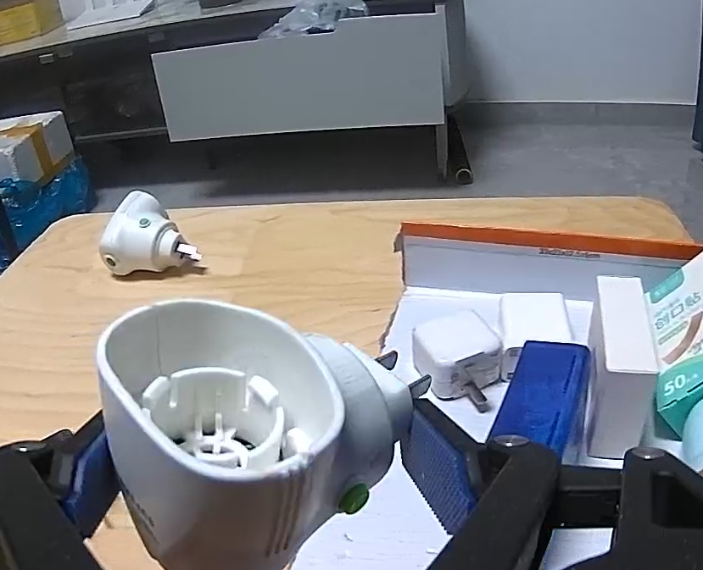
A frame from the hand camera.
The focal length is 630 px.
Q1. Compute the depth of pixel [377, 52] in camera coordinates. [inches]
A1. 46.5 inches.

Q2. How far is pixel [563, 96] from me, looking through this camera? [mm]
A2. 1660 millimeters.

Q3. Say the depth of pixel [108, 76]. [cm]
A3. 138.1 centimeters.

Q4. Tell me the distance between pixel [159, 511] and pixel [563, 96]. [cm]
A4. 177.9 centimeters.

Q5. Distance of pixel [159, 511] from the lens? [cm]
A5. 9.4 centimeters.

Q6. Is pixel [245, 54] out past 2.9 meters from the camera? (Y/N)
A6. N.

